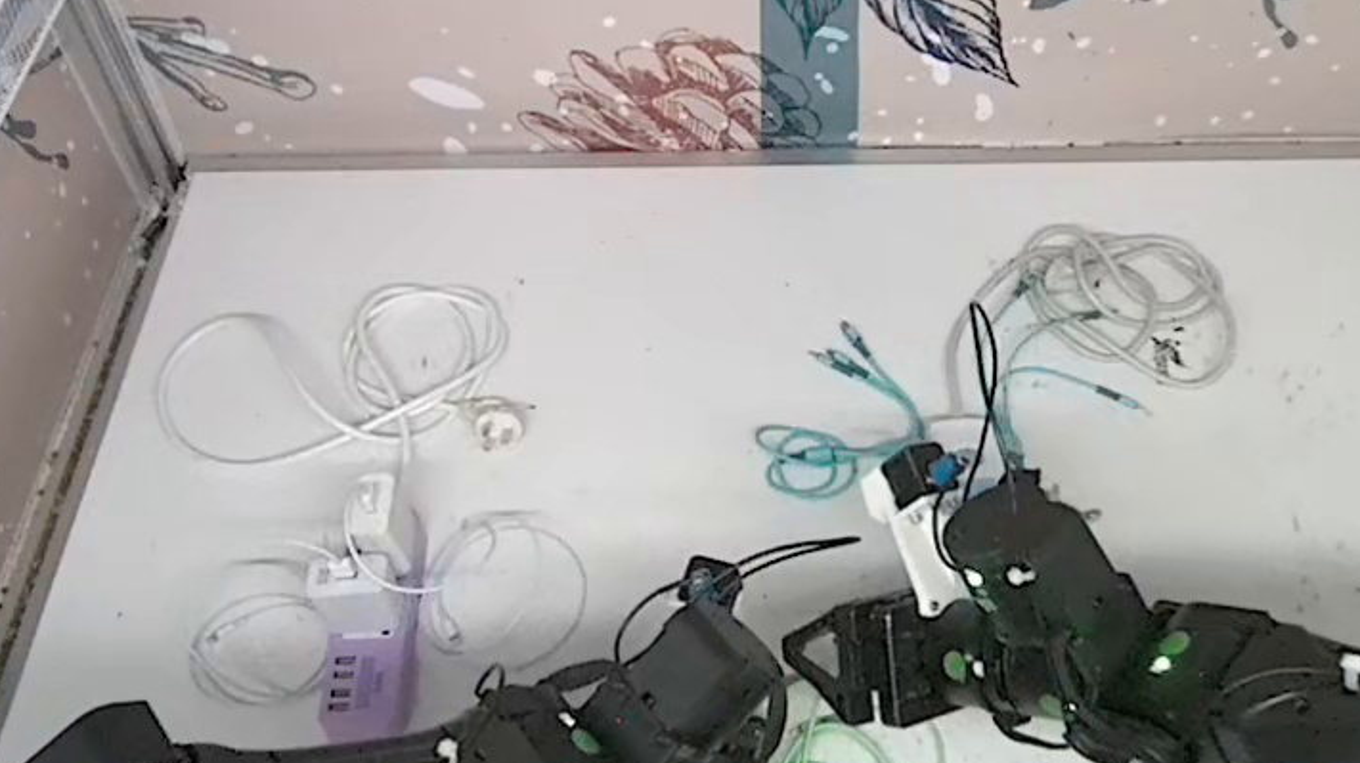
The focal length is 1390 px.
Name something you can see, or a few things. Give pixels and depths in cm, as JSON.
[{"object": "grey power strip cord", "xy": [1152, 305], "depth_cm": 113.2}, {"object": "purple socket white cord", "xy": [423, 358], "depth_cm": 110.3}]
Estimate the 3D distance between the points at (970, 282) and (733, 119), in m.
0.277
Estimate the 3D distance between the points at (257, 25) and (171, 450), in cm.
37.5
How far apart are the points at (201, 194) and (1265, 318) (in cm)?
92.1
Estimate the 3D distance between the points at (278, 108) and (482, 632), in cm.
55.4
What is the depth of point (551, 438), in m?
1.046
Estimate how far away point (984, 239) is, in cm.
119.8
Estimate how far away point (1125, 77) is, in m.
1.247
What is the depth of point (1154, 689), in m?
0.629
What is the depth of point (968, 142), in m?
1.287
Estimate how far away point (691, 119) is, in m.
1.275
